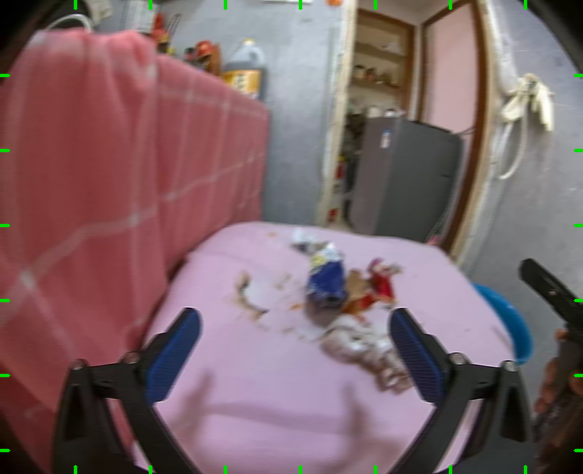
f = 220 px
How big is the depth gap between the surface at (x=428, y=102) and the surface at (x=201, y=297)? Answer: 1084 millimeters.
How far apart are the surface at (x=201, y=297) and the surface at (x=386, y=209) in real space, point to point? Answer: 1169 millimeters.
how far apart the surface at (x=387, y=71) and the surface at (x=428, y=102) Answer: 529 millimeters.
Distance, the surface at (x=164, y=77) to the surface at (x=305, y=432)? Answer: 277 millimeters.
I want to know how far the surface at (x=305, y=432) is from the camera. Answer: 117 millimeters.
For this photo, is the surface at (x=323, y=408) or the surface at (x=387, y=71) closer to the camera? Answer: The surface at (x=323, y=408).
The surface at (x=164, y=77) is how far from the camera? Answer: 109 millimeters.
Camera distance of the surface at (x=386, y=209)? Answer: 1174 millimeters.
